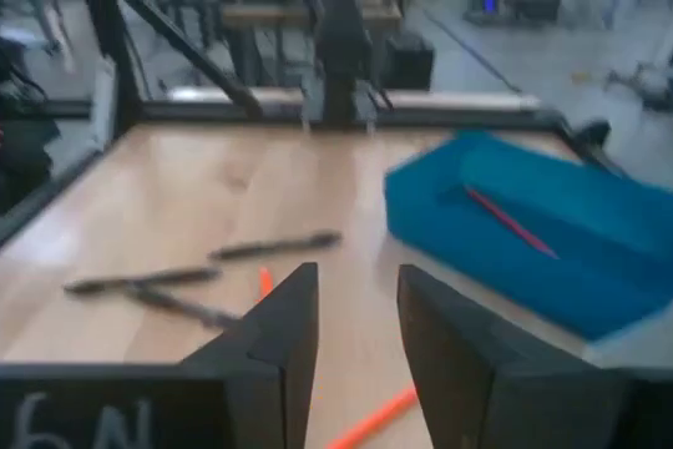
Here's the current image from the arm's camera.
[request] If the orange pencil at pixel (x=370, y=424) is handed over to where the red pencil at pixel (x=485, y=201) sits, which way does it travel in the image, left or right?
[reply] right
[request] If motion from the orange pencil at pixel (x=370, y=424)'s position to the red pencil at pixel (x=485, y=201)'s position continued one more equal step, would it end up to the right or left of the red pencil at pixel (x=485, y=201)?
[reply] right
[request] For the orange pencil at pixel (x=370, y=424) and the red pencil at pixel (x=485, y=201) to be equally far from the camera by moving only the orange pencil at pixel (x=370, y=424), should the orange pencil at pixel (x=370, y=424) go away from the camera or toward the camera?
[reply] away from the camera
